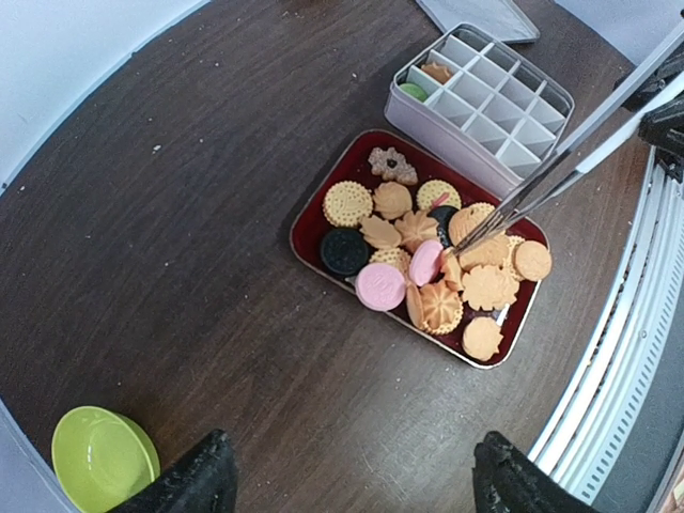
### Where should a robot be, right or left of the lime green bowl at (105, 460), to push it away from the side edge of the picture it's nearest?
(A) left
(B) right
A

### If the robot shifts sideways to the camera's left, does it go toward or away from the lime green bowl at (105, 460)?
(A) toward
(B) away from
A

